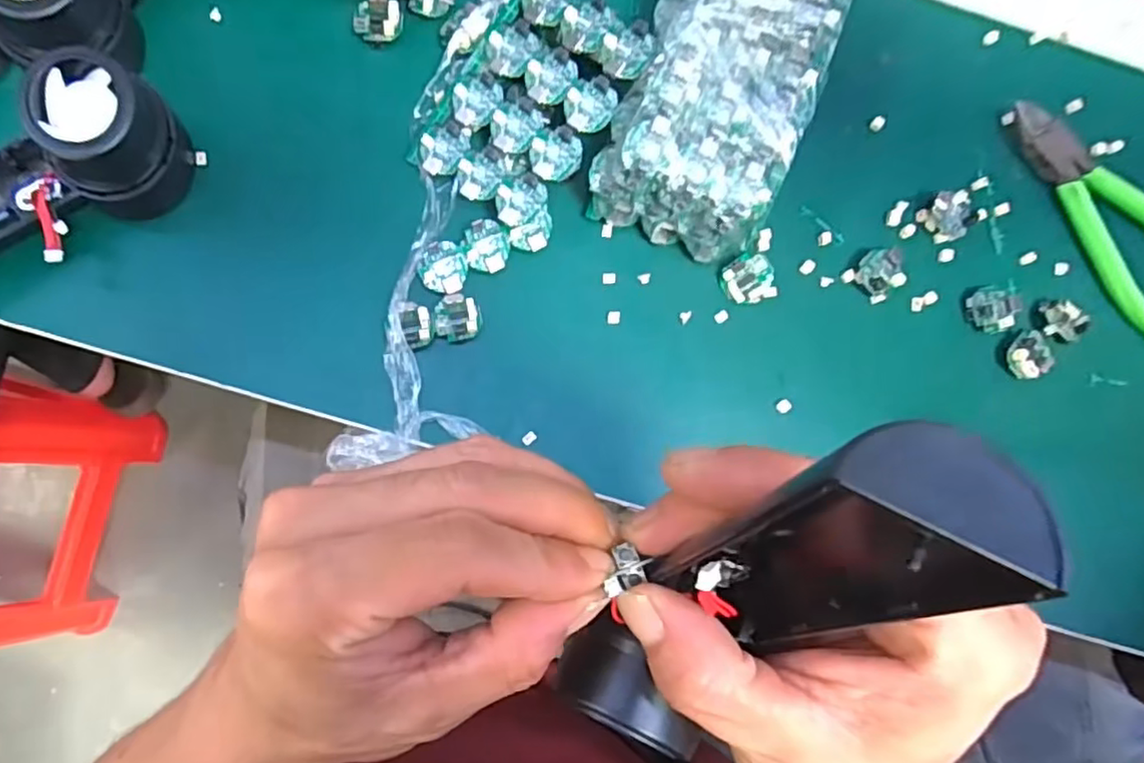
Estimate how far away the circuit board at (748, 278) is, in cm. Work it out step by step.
Opposite edges: (719, 278), (775, 278)
True size ~ 2.8 cm
Size in pixels = 775 - 719 = 56 px
Focal length ~ 650 px
Depth = focal length * true size / size in pixels = 650 * 2.8 / 56 = 32.5 cm
